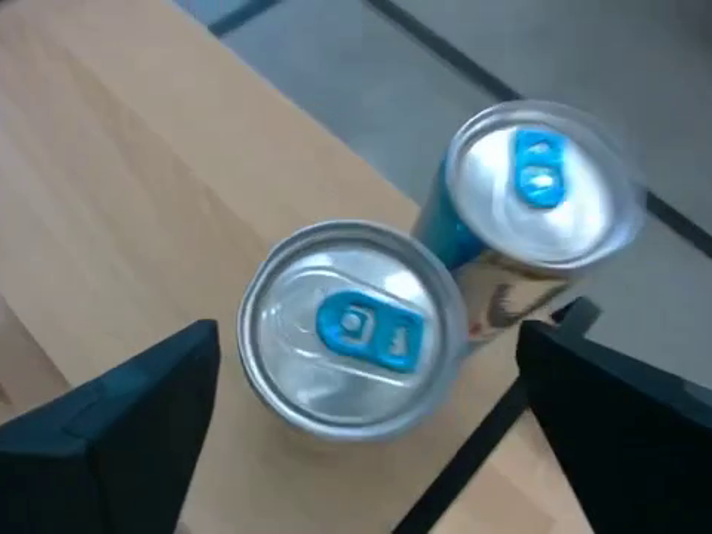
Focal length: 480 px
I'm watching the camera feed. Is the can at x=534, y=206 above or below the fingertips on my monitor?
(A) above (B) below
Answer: A
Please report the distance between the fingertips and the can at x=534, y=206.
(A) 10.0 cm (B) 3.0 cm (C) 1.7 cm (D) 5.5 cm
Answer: D
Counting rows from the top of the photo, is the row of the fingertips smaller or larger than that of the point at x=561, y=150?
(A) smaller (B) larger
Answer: B
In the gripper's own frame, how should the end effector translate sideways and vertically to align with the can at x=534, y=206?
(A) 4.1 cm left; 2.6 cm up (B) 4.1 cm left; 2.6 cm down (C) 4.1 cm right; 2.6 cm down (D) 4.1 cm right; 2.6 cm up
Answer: D
